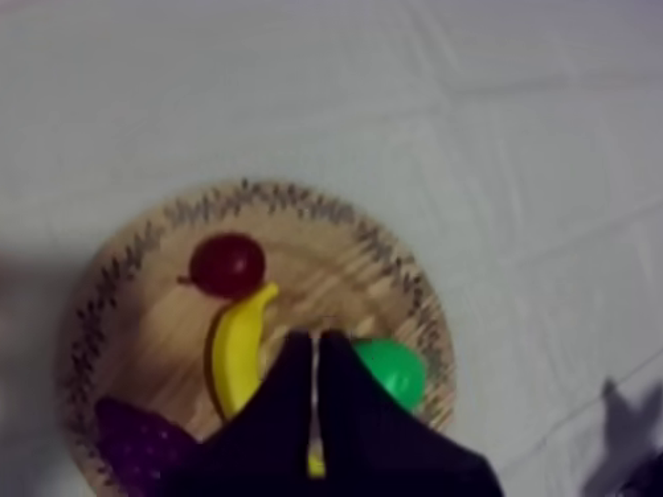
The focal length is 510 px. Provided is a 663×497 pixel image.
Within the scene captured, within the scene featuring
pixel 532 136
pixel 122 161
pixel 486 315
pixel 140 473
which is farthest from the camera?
pixel 532 136

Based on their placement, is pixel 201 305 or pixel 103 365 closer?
pixel 103 365

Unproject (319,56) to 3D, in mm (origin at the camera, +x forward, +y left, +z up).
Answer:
(466, 10, 184)

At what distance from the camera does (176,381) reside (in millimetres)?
370

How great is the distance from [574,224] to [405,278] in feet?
0.74

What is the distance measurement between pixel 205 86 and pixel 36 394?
295 mm

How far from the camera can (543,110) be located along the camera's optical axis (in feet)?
1.77

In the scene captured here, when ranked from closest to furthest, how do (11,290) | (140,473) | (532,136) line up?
(140,473) < (11,290) < (532,136)

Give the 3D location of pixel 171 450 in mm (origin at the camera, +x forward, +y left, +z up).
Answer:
(320, 109, -139)

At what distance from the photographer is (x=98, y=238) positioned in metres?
0.37

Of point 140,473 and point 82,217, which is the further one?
point 82,217

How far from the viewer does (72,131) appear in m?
0.38

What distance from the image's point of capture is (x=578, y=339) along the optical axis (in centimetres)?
48.7

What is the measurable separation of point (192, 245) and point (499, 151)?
1.054 ft

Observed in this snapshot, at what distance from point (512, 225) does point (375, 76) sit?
0.657 feet

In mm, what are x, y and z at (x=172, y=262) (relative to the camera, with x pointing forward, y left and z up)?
(380, 121, -11)

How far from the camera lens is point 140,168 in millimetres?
394

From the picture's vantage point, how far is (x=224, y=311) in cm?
39.1

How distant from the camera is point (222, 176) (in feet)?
1.35

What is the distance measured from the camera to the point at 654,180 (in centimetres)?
58.3

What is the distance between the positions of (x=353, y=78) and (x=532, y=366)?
0.33 metres

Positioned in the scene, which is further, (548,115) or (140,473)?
(548,115)

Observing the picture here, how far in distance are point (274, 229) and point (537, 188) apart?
0.29 metres
